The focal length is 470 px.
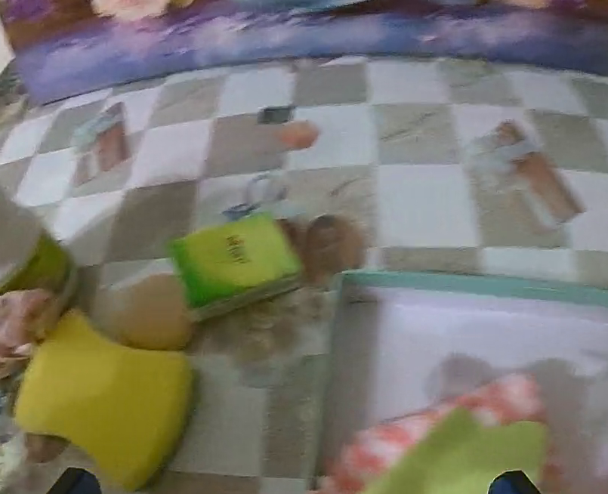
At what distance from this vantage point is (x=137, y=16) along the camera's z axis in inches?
15.01

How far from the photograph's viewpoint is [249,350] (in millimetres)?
253

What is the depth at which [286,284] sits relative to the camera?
0.260 metres

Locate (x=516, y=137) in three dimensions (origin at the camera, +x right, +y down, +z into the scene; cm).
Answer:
(15.8, -8.8, 31.9)

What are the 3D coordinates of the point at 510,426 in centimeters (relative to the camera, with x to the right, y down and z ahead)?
(9.1, 7.4, 17.7)

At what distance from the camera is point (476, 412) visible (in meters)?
0.186

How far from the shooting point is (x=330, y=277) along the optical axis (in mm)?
272

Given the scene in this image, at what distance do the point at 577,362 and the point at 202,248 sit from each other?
0.220 meters

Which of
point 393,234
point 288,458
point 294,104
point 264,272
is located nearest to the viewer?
point 288,458

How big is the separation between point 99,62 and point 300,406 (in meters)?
0.387

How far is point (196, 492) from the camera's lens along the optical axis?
211 mm

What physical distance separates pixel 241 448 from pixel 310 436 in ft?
0.145

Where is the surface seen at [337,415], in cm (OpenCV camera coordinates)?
(1.7, 8.4, 22.3)

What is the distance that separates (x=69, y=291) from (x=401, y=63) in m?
0.326

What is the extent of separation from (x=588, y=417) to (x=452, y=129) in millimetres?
219

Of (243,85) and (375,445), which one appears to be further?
(243,85)

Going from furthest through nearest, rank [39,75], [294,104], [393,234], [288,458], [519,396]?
[39,75] → [294,104] → [393,234] → [288,458] → [519,396]

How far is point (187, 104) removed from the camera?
0.389 metres

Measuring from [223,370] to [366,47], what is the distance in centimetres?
30.8

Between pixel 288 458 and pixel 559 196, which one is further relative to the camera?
pixel 559 196

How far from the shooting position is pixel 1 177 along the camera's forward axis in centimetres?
38.6

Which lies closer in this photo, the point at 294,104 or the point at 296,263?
the point at 296,263

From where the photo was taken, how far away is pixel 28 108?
1.479 ft
